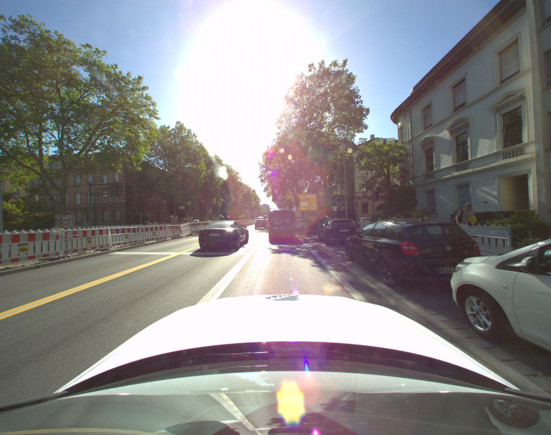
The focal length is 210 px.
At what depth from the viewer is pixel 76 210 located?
4062cm

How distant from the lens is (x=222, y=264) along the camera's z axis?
7024 millimetres

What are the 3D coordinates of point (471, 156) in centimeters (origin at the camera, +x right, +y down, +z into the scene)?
(1336, -410, 1431)

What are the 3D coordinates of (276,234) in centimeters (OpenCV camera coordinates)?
(-19, 131, 1471)

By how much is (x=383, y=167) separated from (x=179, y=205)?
55.5 m

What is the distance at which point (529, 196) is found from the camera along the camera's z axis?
1113 cm

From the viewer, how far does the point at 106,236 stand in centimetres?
948

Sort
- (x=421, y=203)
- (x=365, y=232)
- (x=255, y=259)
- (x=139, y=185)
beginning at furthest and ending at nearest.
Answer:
(x=139, y=185)
(x=421, y=203)
(x=255, y=259)
(x=365, y=232)

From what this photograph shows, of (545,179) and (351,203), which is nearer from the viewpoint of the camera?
(545,179)

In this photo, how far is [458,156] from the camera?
15.6 metres

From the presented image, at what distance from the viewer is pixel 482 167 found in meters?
13.6

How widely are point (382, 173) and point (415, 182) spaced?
3542 millimetres

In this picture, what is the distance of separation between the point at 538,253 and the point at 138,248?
1318 centimetres

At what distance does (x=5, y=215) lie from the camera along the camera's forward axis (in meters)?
19.3

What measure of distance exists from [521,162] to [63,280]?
20316 millimetres

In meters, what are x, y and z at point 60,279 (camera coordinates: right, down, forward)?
(-5.65, 1.62, 5.33)

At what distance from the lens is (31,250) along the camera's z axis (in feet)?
50.5

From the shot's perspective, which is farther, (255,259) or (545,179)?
(545,179)

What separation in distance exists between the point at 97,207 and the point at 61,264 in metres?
43.1

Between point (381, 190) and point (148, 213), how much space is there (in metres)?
45.3

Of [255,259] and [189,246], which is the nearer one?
[255,259]

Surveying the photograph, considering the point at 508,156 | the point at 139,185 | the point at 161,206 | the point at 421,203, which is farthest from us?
the point at 161,206

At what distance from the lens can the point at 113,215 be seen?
131 feet
